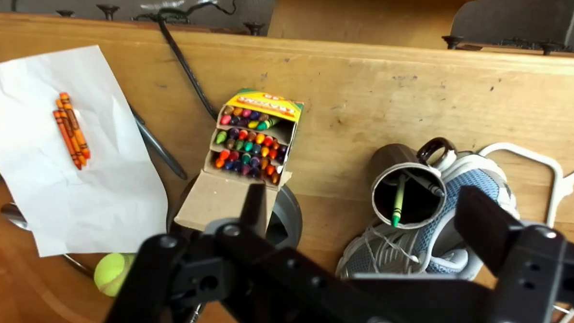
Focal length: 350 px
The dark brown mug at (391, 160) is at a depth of 36.7 cm.
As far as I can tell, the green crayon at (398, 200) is 38.5 cm from the camera.
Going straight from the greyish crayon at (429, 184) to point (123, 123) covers 36.0 cm.
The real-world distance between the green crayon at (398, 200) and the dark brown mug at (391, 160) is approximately 4.9 cm.
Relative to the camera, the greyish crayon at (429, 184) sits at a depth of 36.3 cm.
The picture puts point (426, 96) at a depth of 40.4 cm.
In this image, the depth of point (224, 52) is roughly 41.1 cm.
